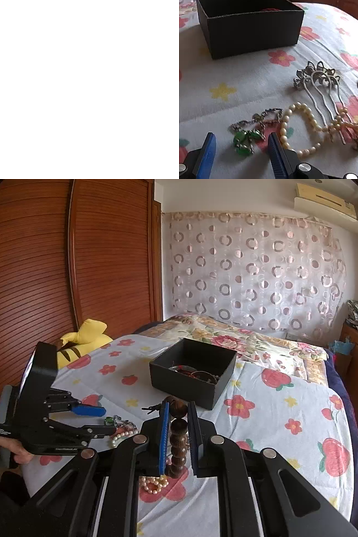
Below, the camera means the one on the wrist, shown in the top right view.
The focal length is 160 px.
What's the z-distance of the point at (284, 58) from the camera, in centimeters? 20.9
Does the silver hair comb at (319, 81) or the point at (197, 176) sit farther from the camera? silver hair comb at (319, 81)
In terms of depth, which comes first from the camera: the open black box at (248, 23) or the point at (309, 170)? point at (309, 170)
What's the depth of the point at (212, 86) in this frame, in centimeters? 16.2
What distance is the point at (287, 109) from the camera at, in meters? 0.152
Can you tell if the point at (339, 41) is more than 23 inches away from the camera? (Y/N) N
